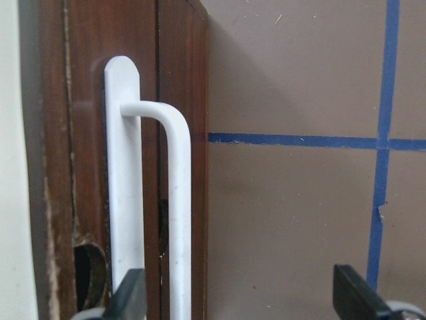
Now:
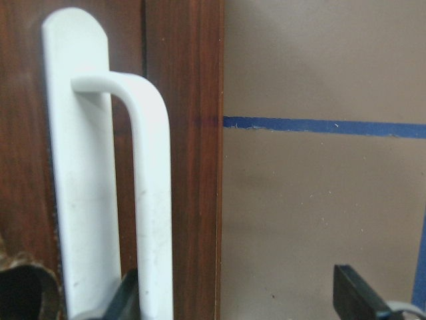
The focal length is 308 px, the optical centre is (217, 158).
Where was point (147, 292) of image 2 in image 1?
[177, 262]
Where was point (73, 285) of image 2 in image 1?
[118, 261]
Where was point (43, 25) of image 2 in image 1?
[105, 69]
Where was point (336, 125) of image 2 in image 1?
[301, 139]
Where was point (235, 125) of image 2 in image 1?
[218, 139]
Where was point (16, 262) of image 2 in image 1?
[85, 240]
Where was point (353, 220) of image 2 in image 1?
[318, 216]
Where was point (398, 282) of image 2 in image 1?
[355, 265]
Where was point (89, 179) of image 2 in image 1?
[128, 180]
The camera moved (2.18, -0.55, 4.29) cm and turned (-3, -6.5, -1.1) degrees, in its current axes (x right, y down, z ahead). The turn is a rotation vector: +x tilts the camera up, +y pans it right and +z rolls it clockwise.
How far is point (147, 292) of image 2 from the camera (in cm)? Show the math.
In image 1: (177, 262)
Lens distortion: small
Without the rotation = (177, 262) rotated by (3, 6.5, 1.1) degrees = (211, 243)
Shift in x = 211 - 147 = 64 px
Pixels from centre = 211 - 217 = -6 px
Depth = (focal length × move right - pixels from centre × move ahead) / shift = (308 × 2.18 - (-6) × 4.29) / 64 = (671.44 - (-25.74)) / 64 = 697.18 / 64 = 10.9 cm
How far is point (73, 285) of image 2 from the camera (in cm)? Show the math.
In image 1: (118, 261)
Lens distortion: small
Without the rotation = (118, 261) rotated by (3, 6.5, 1.1) degrees = (155, 239)
Shift in x = 155 - 73 = 82 px
Pixels from centre = 155 - 217 = -62 px
Depth = (focal length × move right - pixels from centre × move ahead) / shift = (308 × 2.18 - (-62) × 4.29) / 82 = (671.44 - (-265.98)) / 82 = 937.42 / 82 = 11.4 cm
